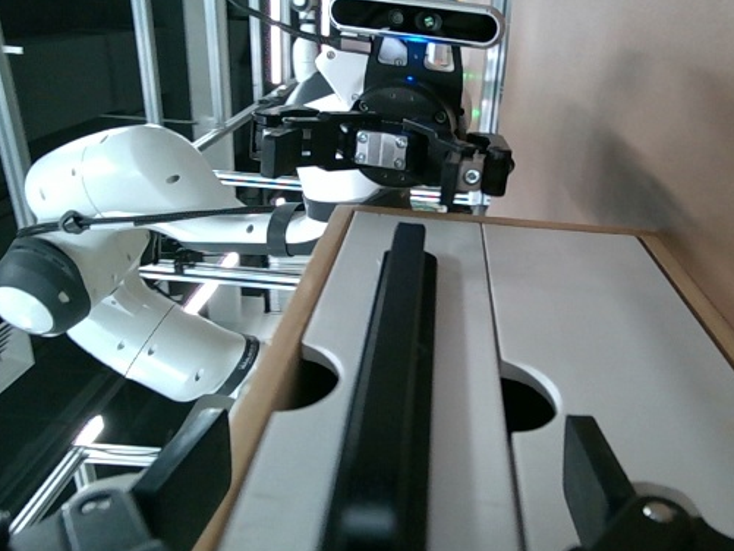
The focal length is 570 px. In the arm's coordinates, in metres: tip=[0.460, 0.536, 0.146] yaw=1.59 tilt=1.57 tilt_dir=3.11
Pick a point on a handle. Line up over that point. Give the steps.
Handle: at (384, 380)
Spot straight below the gripper: (412, 426)
Error right in the picture ~ 0.010 m, ignoring height (the point only appears left of the landing spot because of the viewpoint)
Error up in the picture ~ 0.009 m
Picture right, in the arm's axes = (cos(yaw), sin(yaw)) = (cos(1.59), sin(1.59)) = (-0.019, 1.000)
Picture up, in the arm's axes = (-sin(yaw), cos(yaw)) = (-1.000, -0.019)
Move = error right * picture right + error up * picture up = 0.010 * (-0.019, 1.000) + 0.009 * (-1.000, -0.019) = (-0.009, 0.010) m
Goal = tip + move = (0.460, 0.536) + (-0.009, 0.010) = (0.451, 0.546) m
Distance to move = sqrt((-0.009)**2 + 0.010**2) = 0.013 m
Lined up to begin with (within 0.02 m)? 0.013 < 0.02, so yes
